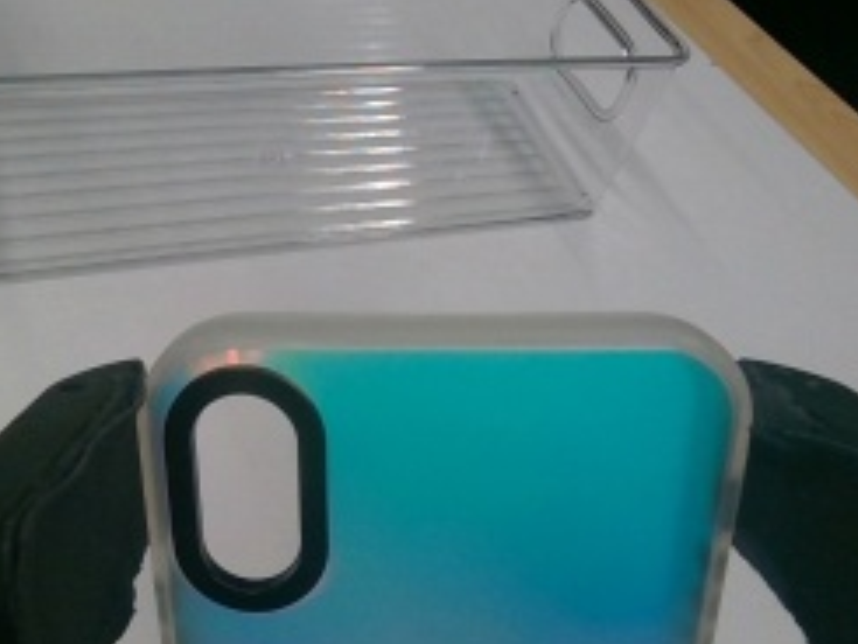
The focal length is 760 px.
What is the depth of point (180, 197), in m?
0.276
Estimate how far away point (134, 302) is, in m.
0.245
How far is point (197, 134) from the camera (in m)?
0.298
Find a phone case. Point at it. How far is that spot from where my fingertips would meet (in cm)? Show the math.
Where the fingertips would meet: pixel (426, 401), depth ~ 11.2 cm
Phone case: pixel (467, 638), depth ~ 8.5 cm
Forward = object depth - fingertip depth = 8.5 - 11.2 = -2.7 cm
Right of the fingertips ~ 0.2 cm
Down from the fingertips ~ 2.5 cm
Straight-line distance = sqrt(forward**2 + right**2 + down**2) = sqrt((-2.7)**2 + 0.2**2 + 2.5**2) = 3.7 cm
